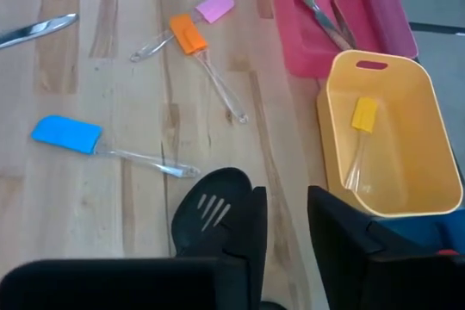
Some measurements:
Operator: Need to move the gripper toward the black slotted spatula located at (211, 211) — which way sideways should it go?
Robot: Left.
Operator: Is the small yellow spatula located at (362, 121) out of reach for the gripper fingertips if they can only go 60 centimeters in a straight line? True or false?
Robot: False.
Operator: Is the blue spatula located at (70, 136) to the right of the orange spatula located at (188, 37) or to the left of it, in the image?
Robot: Left.
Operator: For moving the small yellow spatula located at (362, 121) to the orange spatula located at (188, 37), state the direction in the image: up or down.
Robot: Up.
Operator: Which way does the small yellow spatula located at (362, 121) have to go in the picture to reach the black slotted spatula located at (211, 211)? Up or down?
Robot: Down.
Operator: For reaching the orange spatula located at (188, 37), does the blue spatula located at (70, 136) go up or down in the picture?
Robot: Up.
